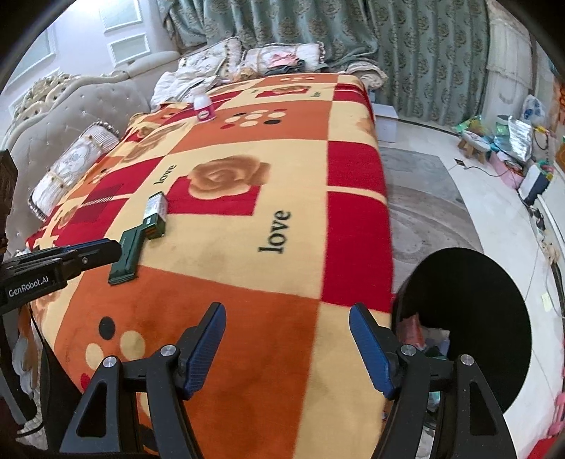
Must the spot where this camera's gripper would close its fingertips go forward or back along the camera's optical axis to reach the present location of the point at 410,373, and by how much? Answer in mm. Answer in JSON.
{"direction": "back", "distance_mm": 70}

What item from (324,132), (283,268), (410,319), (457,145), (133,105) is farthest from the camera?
(457,145)

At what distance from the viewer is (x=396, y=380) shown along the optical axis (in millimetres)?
61

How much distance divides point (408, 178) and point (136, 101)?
1896mm

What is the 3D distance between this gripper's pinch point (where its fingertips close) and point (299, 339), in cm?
3.9

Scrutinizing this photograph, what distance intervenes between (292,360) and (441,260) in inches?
7.46

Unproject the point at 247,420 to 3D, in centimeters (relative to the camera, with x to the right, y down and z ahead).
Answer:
(-2.6, 12.1, 12.0)

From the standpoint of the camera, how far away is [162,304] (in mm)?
184

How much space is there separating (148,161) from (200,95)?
21.8 cm

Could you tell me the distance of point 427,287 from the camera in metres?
0.233

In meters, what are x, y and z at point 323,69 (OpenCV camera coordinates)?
(0.261, -1.214, 1.067)

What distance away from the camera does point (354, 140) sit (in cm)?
31.1

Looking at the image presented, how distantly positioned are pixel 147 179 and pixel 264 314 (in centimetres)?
35.5

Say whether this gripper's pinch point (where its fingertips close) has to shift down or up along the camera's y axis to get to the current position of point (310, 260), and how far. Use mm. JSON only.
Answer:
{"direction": "up", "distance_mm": 29}

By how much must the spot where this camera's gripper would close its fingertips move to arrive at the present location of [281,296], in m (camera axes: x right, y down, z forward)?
(-0.003, 0.001, 0.046)

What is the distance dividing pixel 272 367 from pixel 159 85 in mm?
2069

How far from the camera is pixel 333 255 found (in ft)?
0.630

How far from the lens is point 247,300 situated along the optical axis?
177 millimetres

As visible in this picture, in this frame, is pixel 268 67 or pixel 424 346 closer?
pixel 424 346

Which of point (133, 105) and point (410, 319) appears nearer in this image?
point (410, 319)

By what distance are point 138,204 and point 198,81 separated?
1.613 metres

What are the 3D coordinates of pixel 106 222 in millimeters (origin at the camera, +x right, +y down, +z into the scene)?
(-313, -50, 288)

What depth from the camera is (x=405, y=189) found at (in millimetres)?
918

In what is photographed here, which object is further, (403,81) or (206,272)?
(403,81)

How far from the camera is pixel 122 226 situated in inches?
10.65

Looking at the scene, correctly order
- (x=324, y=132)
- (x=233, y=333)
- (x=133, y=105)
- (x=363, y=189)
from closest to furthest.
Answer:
(x=233, y=333) < (x=363, y=189) < (x=324, y=132) < (x=133, y=105)

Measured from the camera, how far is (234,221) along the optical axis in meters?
0.233
